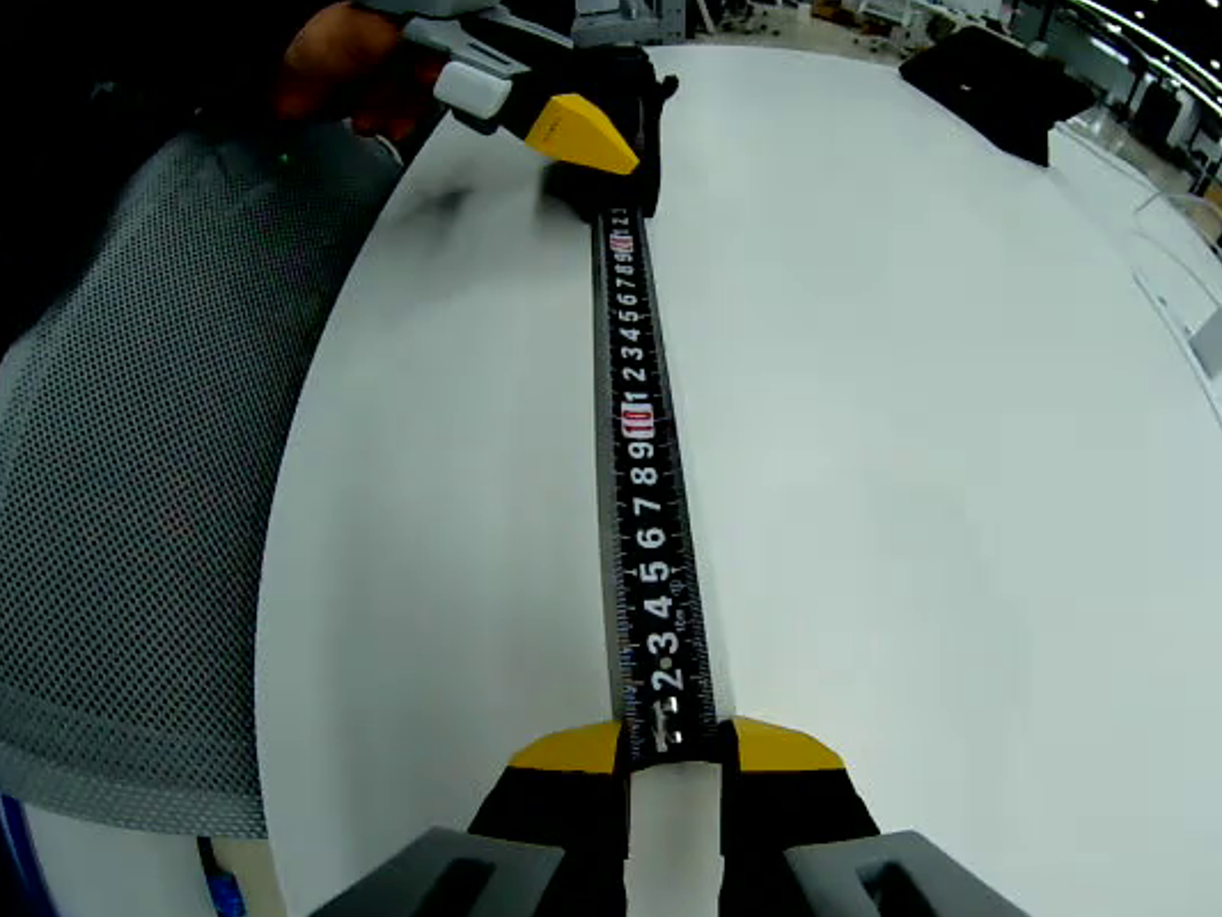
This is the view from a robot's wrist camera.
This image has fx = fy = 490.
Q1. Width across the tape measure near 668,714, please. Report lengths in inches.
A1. approximately 0.9 in

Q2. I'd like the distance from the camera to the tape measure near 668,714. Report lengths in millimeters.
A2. approximately 107 mm

